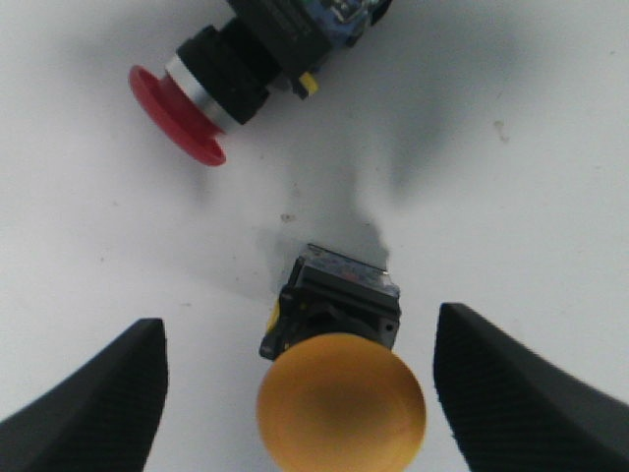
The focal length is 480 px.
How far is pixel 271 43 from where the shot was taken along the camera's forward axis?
143 millimetres

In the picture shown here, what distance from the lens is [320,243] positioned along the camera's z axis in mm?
185

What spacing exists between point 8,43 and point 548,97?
0.19 metres

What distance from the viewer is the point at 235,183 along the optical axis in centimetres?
18.1

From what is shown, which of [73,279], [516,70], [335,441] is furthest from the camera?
[73,279]

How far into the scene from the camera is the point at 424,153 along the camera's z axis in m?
0.18

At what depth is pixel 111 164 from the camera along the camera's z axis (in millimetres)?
181

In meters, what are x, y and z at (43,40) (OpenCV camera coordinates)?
(-0.097, -0.062, 0.173)

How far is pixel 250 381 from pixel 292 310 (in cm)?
7.0

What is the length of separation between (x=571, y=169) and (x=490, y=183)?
29 mm

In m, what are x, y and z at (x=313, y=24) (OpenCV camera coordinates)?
(-0.001, -0.056, 0.142)

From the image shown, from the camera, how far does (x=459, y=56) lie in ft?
0.56

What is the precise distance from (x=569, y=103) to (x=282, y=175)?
105 millimetres

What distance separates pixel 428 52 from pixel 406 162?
0.128 ft

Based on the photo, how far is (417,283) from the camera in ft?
0.61

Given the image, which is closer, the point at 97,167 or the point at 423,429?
the point at 423,429

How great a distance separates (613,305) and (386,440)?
5.08 inches

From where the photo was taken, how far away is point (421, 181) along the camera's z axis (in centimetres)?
17.9

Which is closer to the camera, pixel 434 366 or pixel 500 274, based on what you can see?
pixel 434 366

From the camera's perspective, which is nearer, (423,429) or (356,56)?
(423,429)

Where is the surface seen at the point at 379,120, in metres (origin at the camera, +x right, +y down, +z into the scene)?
(0.024, -0.034, 0.175)

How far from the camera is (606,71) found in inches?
6.67

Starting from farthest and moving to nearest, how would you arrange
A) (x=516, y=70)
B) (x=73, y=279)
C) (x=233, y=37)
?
1. (x=73, y=279)
2. (x=516, y=70)
3. (x=233, y=37)
